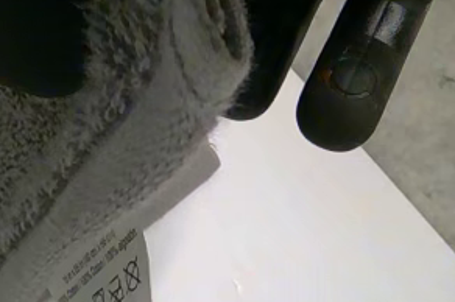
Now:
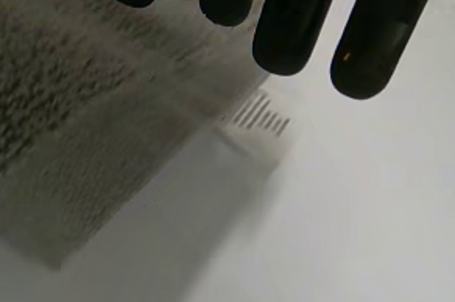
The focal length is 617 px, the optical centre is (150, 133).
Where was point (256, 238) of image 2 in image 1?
out of view
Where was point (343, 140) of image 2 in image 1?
out of view
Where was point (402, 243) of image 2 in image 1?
out of view
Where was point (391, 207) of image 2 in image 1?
out of view
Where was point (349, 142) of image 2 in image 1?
out of view
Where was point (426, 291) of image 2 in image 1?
out of view
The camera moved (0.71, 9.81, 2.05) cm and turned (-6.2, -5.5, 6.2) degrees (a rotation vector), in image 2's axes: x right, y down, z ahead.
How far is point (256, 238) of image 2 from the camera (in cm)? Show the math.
Match in image 1: out of view, so can't triangulate
Depth ≈ 18.9 cm
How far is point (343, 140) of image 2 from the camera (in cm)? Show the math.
Match in image 1: out of view, so can't triangulate
Depth ≈ 25.4 cm
